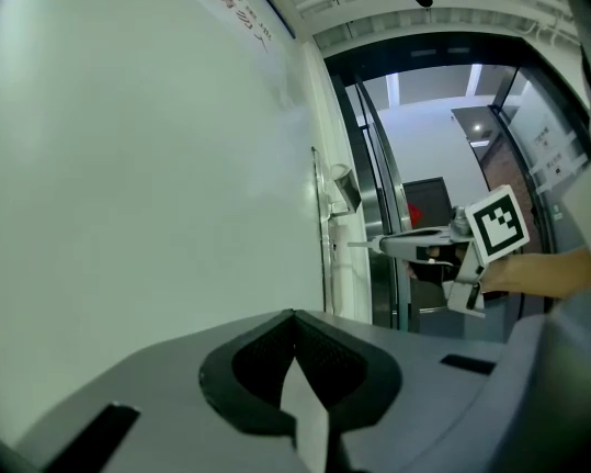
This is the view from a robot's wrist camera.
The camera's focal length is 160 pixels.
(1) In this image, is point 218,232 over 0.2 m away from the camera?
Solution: no
